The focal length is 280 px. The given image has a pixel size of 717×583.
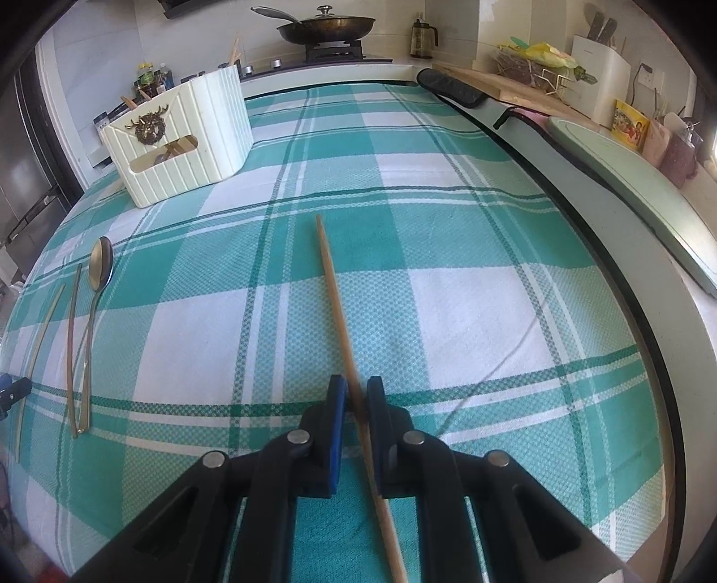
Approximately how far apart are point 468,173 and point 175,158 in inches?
12.16

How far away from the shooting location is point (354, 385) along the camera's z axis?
0.13m

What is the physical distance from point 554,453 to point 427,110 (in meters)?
0.50

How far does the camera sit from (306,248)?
0.18 meters

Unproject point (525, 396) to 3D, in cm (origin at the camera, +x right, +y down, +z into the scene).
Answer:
(8.9, 4.4, 11.8)

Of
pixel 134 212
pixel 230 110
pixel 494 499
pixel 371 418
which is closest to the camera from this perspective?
pixel 494 499

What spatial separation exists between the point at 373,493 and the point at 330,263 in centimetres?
13.3

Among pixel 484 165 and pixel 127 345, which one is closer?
pixel 127 345

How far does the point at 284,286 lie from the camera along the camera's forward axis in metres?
0.17

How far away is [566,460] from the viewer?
9.4 centimetres

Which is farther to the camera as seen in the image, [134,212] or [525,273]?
[134,212]

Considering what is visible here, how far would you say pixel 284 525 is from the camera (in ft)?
0.14

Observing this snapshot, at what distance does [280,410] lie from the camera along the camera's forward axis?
125 millimetres

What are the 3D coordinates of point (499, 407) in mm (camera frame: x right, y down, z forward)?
(72, 48, 117)

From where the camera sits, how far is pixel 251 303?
16.1 centimetres

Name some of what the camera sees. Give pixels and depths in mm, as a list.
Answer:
- chopstick (334, 287): 162 mm
- teal-and-white plaid cloth (448, 278): 163 mm
- ribbed box (188, 139): 205 mm

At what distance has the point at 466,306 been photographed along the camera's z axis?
151 mm

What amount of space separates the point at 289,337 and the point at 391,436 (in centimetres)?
8.8
